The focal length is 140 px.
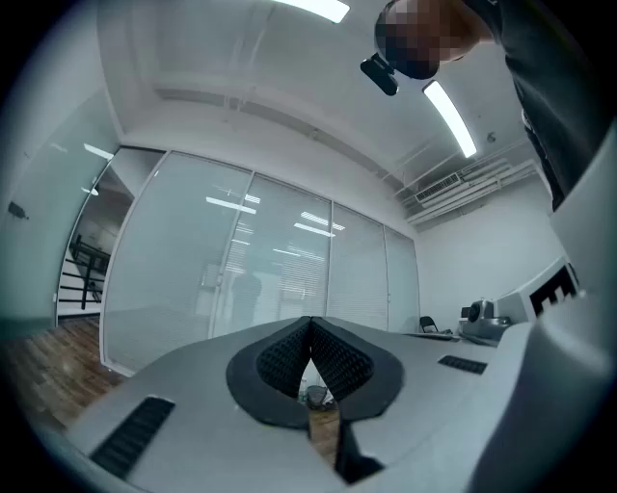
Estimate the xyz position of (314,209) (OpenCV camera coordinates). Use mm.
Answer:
(53, -461, 1783)

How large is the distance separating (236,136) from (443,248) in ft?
13.259

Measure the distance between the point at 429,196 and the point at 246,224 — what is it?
3.030 metres

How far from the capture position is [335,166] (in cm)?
220.0

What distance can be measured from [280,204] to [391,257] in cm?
193.4

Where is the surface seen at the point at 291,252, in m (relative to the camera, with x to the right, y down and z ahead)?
(-0.195, 0.068, 1.500)

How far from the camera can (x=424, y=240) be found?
277.1 centimetres

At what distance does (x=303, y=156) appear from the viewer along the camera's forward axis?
76.73 inches

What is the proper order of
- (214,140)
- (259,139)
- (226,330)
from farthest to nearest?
(259,139), (214,140), (226,330)

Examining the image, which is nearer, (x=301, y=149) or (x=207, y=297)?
(x=207, y=297)

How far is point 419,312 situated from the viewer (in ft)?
7.532

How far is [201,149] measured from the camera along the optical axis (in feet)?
4.226

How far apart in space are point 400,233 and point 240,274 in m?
2.764

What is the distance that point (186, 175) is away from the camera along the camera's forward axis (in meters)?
1.168

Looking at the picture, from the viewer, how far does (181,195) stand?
111.3cm

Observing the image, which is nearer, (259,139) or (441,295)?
(259,139)

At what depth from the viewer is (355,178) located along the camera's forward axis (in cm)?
235.5

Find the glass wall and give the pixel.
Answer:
(242,280)
